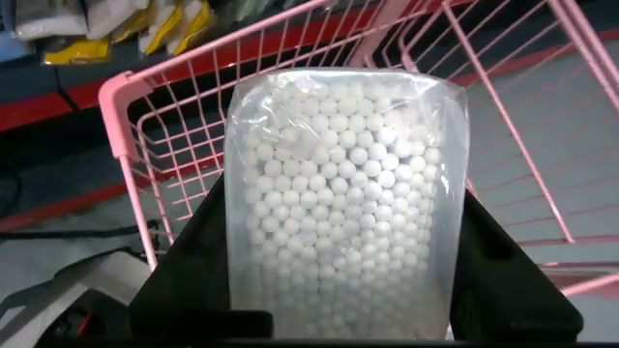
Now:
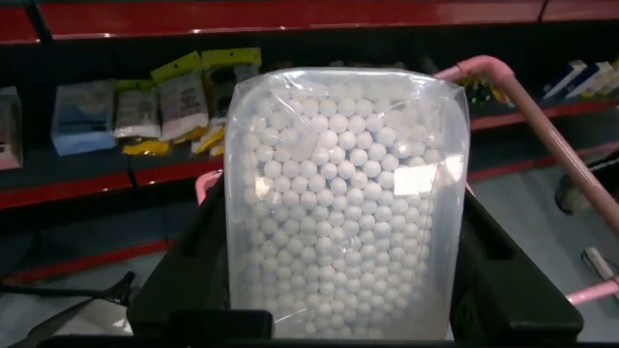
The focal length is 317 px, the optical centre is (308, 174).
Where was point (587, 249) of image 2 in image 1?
out of view
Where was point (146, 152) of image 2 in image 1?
[74, 59]
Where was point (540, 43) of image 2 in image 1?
out of view
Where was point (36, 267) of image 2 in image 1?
[25, 211]
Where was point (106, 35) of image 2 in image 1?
out of view
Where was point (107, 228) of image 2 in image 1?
[92, 163]
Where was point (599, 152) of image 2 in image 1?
out of view
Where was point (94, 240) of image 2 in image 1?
[80, 177]
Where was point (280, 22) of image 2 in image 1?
out of view
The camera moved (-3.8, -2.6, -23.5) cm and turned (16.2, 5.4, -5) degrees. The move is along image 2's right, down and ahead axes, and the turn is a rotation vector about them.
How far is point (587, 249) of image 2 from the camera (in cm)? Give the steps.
Same point in image 1: out of view, so can't triangulate
Depth by eye ≈ 148.9 cm
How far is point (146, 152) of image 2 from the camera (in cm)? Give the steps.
Same point in image 1: (74, 59)
Lens distortion: small
Without the rotation = (74, 59) rotated by (-16.2, -5.4, 5) degrees = (51, 128)
Shift in x = 51 - 146 = -95 px
Pixels from centre = 51 - 308 = -257 px
Depth = (focal length * move right - pixels from centre * move ahead) / shift = (317 * (-3.8) - (-257) * (-23.5)) / (-95) = (-1204.6 - 6039.5) / (-95) = -7244.1 / (-95) = 76.3 cm
